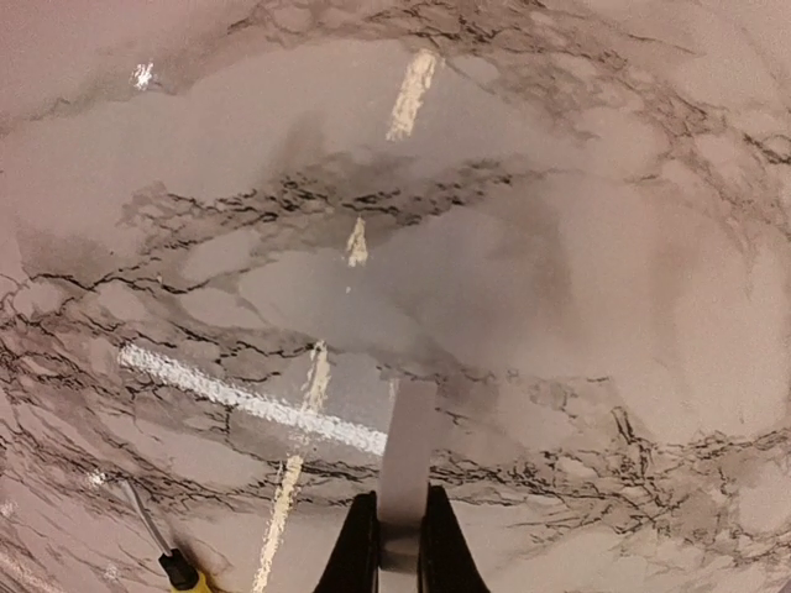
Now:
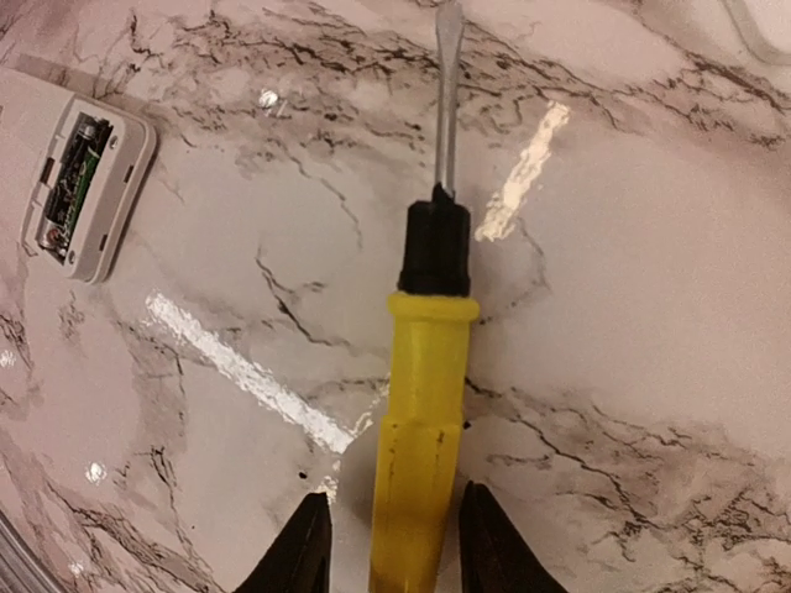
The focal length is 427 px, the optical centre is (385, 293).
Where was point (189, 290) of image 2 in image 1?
[101, 554]
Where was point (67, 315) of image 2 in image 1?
[51, 552]
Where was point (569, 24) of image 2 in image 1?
[189, 457]
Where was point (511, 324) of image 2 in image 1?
[225, 576]
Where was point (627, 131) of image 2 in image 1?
[241, 512]
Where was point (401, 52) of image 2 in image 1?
[120, 474]
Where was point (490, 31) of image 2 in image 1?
[152, 464]
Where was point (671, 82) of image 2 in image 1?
[260, 483]
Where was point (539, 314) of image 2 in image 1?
[234, 574]
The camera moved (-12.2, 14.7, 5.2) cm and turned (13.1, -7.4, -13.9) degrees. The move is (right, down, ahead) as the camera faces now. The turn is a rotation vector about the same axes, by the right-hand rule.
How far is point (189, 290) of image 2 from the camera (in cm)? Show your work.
In image 1: (101, 554)
Lens distortion: too large to triangulate
Depth by eye ~ 11.0 cm
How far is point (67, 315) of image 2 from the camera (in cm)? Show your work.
In image 1: (51, 552)
Lens distortion: too large to triangulate
Depth by eye ~ 12.2 cm
